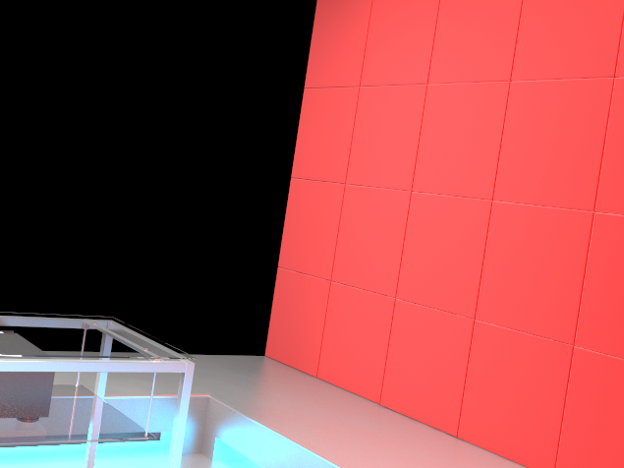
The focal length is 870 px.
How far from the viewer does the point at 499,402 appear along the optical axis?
11.5ft

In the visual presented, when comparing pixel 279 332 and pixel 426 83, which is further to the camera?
pixel 279 332

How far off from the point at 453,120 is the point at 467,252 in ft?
1.96

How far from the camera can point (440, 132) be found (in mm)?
3908

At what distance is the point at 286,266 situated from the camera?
4.78 metres

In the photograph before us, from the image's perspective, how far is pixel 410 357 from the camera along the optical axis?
12.9ft

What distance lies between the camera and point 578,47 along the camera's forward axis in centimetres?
334

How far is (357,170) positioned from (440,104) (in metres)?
0.62

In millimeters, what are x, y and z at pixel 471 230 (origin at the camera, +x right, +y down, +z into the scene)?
(675, -15, 3703)

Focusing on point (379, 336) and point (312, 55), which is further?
point (312, 55)

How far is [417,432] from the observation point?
366 cm

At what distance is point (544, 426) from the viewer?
3.31 m

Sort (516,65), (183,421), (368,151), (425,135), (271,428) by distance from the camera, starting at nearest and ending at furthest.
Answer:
(183,421), (271,428), (516,65), (425,135), (368,151)

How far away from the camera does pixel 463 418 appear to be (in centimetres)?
364

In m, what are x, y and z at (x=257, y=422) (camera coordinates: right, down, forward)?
(-0.21, 0.74, 3.43)

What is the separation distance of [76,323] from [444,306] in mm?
1796

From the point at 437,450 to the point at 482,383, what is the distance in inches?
13.8

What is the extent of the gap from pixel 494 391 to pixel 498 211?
728 millimetres

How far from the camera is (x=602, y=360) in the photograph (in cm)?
313

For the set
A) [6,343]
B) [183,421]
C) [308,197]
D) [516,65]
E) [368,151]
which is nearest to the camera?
[6,343]

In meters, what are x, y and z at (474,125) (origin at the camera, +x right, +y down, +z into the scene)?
(0.70, -0.47, 3.75)

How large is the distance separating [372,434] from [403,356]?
0.54 metres

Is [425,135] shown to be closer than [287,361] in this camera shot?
Yes
